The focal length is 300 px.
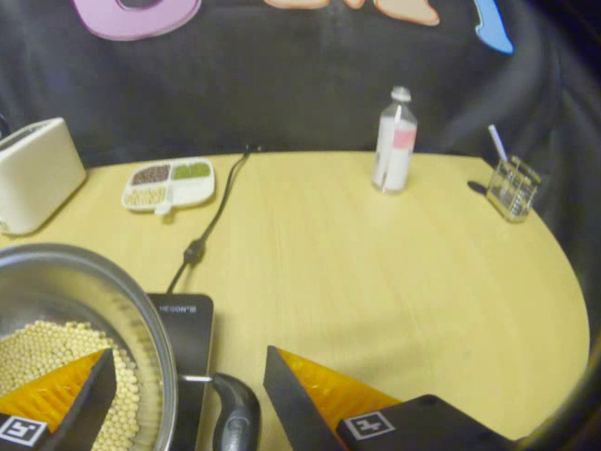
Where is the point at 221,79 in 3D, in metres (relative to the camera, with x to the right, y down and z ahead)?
(-0.126, -0.316, 0.494)

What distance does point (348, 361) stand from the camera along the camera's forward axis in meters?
0.27

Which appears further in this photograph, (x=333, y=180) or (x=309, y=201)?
(x=333, y=180)

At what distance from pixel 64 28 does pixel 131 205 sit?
1.485ft

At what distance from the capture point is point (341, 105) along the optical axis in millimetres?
570

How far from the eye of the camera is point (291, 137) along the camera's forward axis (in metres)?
0.61

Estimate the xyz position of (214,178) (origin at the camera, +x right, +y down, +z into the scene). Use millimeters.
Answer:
(-146, -93, 498)

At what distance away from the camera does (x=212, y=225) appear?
41.4 centimetres

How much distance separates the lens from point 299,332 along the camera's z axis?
0.29 meters

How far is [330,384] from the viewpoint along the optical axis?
4.38 inches

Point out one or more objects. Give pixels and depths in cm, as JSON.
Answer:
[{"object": "pot", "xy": [30, 328], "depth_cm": 17.2}, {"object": "induction cooktop", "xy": [177, 323], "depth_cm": 22.7}, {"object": "toaster", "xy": [25, 174], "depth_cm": 29.5}]

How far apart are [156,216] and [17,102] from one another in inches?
19.47

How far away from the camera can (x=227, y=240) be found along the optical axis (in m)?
0.39

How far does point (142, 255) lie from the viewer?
350 mm

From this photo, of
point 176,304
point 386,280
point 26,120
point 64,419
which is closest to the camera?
point 64,419

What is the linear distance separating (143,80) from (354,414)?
62.4 centimetres

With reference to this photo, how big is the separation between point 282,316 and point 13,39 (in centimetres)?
78.2

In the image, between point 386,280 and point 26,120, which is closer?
point 386,280
